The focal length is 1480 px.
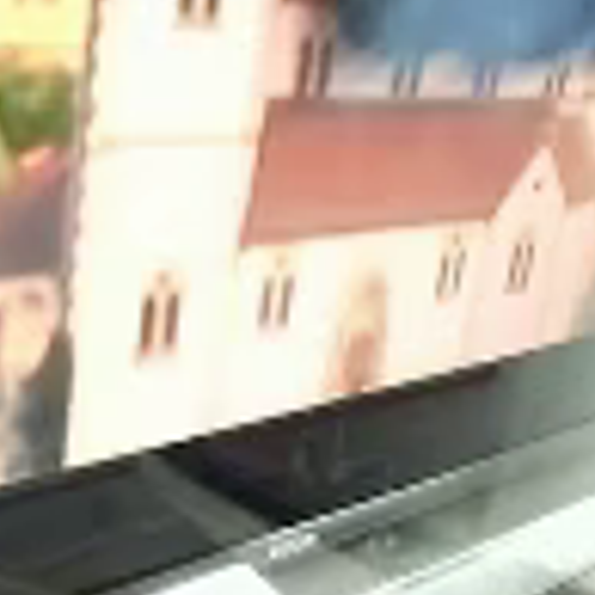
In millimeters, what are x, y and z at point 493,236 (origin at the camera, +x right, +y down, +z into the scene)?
(66, -20, 517)

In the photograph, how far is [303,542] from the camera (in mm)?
482

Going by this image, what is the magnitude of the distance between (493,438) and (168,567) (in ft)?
0.591

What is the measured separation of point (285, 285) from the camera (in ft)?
1.411

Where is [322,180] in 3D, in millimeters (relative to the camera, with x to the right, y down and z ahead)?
(7, -33, 427)

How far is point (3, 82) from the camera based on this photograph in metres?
0.324

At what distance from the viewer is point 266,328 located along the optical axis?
1.410 feet

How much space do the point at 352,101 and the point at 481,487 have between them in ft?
0.653

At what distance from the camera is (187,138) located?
375 millimetres

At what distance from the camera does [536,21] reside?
47.8 centimetres

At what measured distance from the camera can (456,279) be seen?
1.667ft

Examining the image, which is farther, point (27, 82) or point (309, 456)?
point (309, 456)

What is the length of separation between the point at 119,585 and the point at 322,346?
3.87 inches

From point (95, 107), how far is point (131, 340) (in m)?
0.067

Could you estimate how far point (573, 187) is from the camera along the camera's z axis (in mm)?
549

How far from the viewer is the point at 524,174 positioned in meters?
0.517

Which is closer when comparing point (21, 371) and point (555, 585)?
point (21, 371)

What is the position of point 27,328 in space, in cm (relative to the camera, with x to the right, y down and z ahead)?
(-6.5, 0.7, 35.3)

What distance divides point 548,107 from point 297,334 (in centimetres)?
13.3

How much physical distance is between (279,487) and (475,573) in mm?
147

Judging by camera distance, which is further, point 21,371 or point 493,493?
point 493,493
